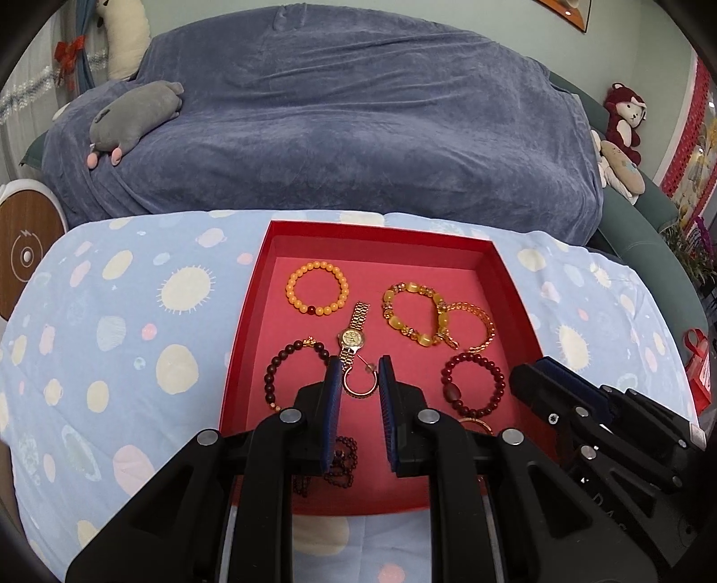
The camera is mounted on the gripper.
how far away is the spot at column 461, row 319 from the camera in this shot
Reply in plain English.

In this image, the depth of the spot at column 461, row 319 is roughly 0.267 m.

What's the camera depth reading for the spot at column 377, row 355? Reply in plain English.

Seen from the camera, the spot at column 377, row 355 lies at a depth of 0.232 m.

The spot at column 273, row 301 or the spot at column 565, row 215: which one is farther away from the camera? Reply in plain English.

Ranking the spot at column 273, row 301 and the spot at column 565, row 215 by depth, the farther comes out as the spot at column 565, row 215.

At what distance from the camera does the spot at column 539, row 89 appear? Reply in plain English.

The spot at column 539, row 89 sits 0.851 m from the camera.

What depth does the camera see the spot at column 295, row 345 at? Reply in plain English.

The spot at column 295, row 345 is at a depth of 0.224 m.

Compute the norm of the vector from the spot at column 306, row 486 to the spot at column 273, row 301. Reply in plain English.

Between the spot at column 306, row 486 and the spot at column 273, row 301, the distance is 0.166 m.

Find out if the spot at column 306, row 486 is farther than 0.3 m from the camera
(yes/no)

No

